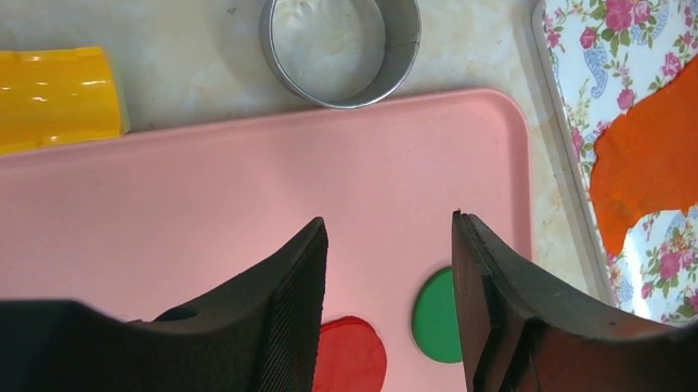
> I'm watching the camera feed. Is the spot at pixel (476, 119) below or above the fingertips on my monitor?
above
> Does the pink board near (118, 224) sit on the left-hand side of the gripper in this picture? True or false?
true
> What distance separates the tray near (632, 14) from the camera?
approximately 31.3 cm
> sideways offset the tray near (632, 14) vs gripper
15.9 cm to the right
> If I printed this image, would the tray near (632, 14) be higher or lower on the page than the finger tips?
higher
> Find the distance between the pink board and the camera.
approximately 20.8 cm
